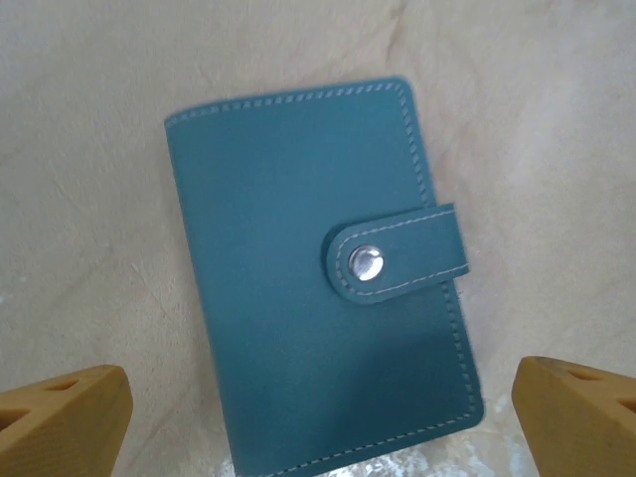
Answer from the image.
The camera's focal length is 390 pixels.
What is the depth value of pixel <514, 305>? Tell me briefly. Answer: The distance between the lens and pixel <514, 305> is 13.2 centimeters.
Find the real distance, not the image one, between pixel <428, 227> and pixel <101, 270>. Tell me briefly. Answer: The real-world distance between pixel <428, 227> and pixel <101, 270> is approximately 10.0 centimeters.
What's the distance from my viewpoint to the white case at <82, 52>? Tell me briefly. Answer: I can't see the white case here.
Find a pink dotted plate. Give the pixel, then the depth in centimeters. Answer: I don't see the pink dotted plate anywhere in the frame.
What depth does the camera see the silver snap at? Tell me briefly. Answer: The silver snap lies at roughly 10.7 centimeters from the camera.
